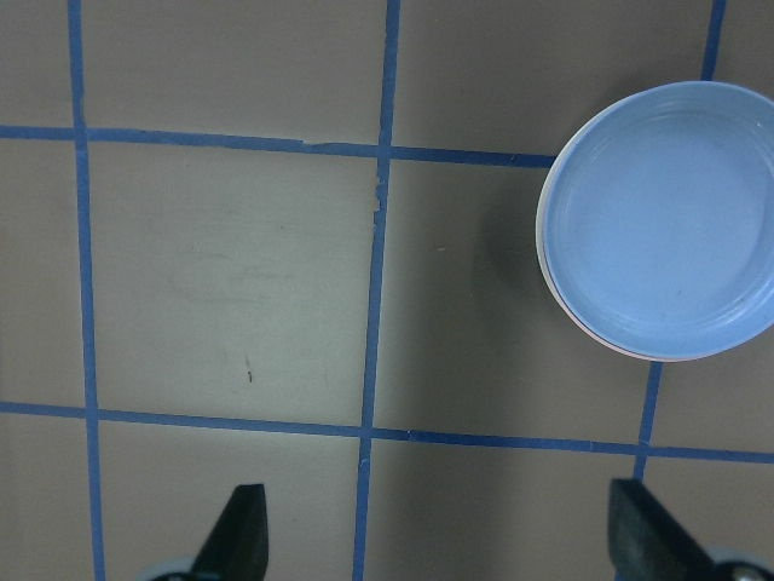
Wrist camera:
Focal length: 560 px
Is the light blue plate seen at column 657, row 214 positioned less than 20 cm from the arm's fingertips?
nope
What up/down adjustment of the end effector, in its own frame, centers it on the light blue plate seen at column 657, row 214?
up: 8.8 cm
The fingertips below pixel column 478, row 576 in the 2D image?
nope
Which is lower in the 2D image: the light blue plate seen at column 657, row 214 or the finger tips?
the finger tips
